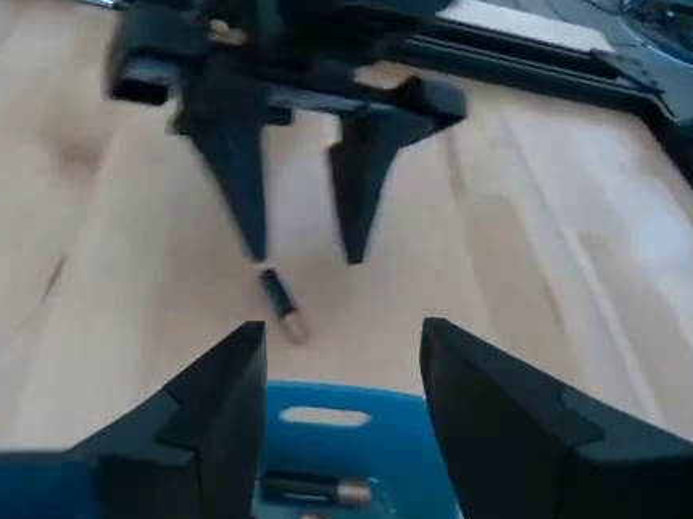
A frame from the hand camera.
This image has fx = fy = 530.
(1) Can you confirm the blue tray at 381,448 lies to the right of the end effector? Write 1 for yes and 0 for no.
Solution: 1
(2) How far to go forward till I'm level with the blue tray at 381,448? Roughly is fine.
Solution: 7 centimetres
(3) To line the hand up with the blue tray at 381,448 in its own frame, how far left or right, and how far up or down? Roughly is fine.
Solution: right by 2 centimetres, down by 8 centimetres
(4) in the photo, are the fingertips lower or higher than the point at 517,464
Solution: higher
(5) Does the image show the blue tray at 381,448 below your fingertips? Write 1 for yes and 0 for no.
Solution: 1
